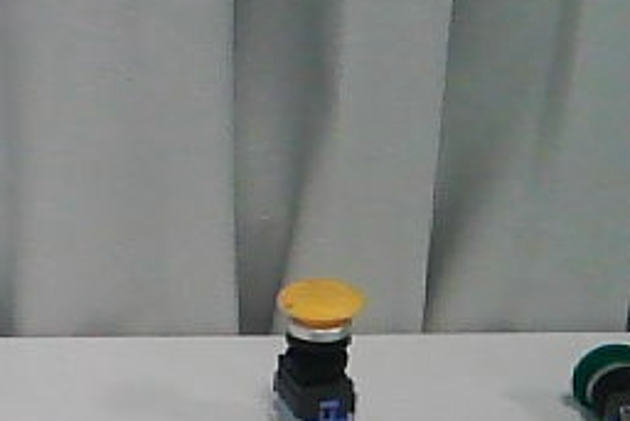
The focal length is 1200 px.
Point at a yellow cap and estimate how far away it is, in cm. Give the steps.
Position in the image: (323, 304)
Edges: (279, 304), (362, 304)
Size in pixels = 362 - 279 = 83 px
Actual size ≈ 3.7 cm
Depth = focal length × actual size / size in pixels = 1200 × 3.7 / 83 = 53.5 cm
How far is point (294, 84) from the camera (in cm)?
62.2
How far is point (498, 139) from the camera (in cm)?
63.9
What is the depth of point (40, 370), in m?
0.631
